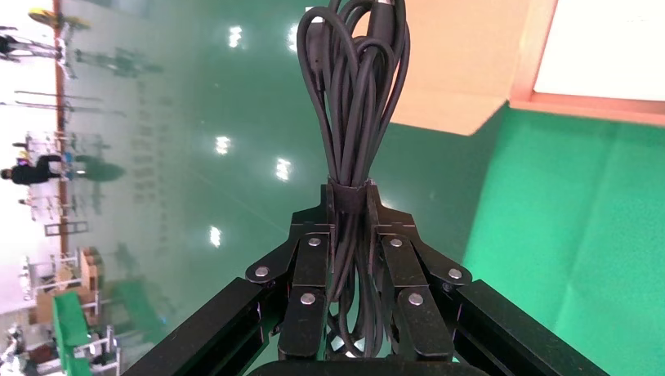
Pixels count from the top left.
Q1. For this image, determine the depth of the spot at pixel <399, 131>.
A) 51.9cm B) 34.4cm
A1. A

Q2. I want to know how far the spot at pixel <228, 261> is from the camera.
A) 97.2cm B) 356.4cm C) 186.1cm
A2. A

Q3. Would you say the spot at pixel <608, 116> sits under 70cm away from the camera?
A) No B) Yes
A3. B

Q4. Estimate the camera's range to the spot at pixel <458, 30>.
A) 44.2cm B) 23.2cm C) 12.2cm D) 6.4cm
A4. A

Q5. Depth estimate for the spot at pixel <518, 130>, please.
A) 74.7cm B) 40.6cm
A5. B

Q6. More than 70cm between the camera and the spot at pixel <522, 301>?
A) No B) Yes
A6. A

